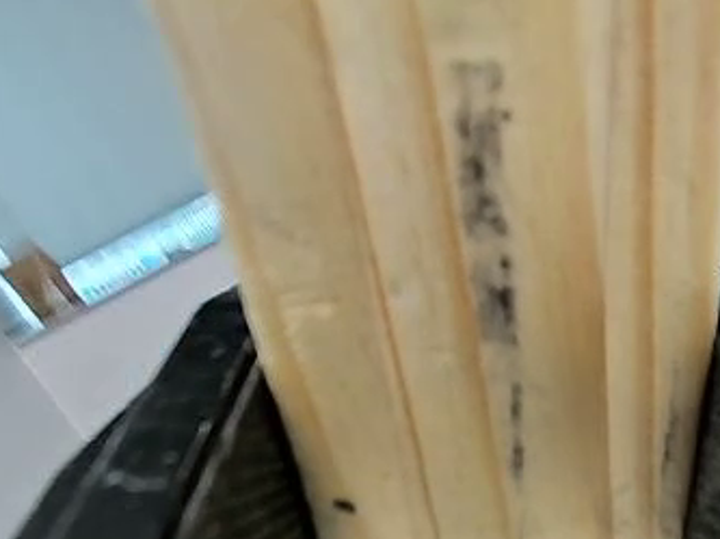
Measured from the camera, point column 321, row 308 is 6.0 cm away.
The depth at point column 498, row 306 is 5.7 cm.
The direct distance between point column 321, row 308 and point column 578, row 481 works out to 3.2 cm.
The direct distance between point column 498, row 306 and point column 424, row 379 works out to 1.0 cm.
The 3D distance between point column 502, row 388 and point column 517, row 377 comes to 0.2 cm.
